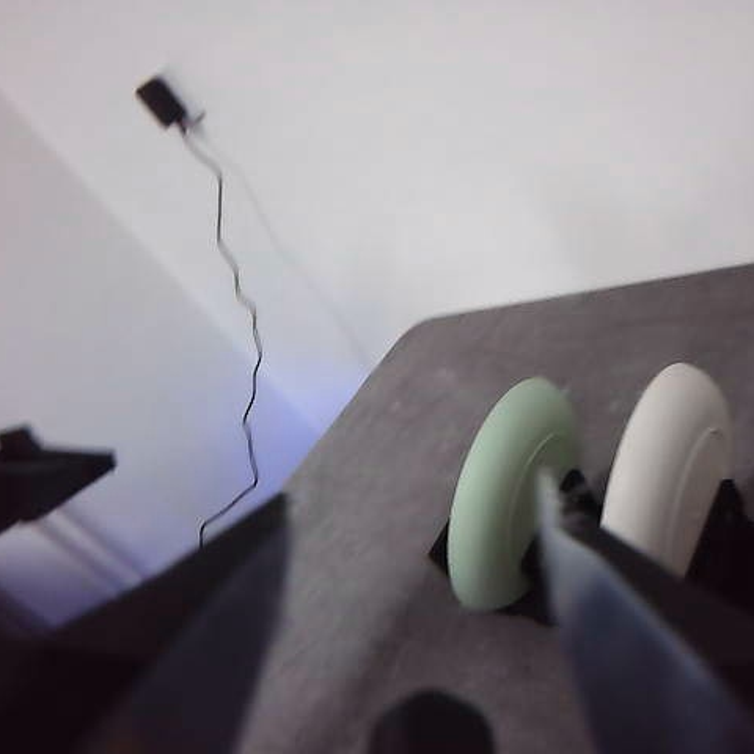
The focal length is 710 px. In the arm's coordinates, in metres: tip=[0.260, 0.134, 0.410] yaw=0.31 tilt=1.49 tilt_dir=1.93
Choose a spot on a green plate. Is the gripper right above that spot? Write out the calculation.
Green plate: at (511, 495)
Spot straight below the gripper: below the picture
Gap right in the picture ≈ -0.053 m
Gap up in the picture ≈ 0.317 m
Picture right, in the arm's axes = (cos(yaw), sin(yaw)) = (cos(0.31), sin(0.31)) = (0.952, 0.305)
Picture up, in the arm's axes = (-sin(yaw), cos(yaw)) = (-0.305, 0.952)
Move = gap right × picture right + gap up × picture up = -0.053 × (0.952, 0.305) + 0.317 × (-0.305, 0.952) = (-0.147, 0.286) m
Goal = tip + move = (0.260, 0.134) + (-0.147, 0.286) = (0.113, 0.420) m
Distance to move = √((-0.147)² + 0.286²) = 0.322 m
Lined up (within 0.02 m)? 0.322 ≥ 0.02, so no
